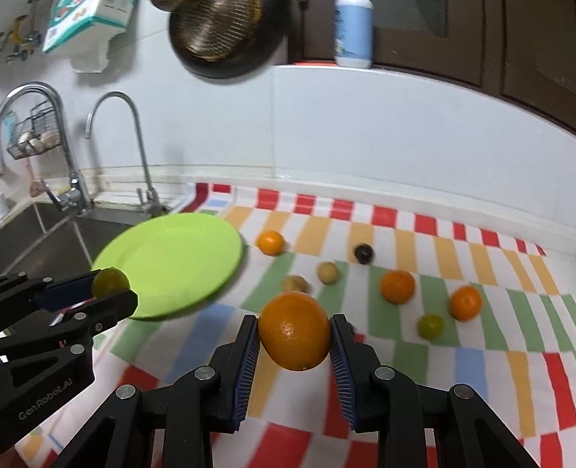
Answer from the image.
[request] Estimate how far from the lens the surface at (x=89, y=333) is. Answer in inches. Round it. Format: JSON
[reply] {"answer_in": 4}
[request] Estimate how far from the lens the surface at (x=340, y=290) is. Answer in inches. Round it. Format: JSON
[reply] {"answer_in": 12}
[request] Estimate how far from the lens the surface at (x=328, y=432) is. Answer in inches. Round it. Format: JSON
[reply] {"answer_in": 7}
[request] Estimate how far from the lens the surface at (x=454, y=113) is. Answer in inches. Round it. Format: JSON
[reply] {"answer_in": 13}
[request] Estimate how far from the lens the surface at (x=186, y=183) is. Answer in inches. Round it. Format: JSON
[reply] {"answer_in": 21}
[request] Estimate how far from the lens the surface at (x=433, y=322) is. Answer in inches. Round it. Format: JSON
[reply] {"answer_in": 9}
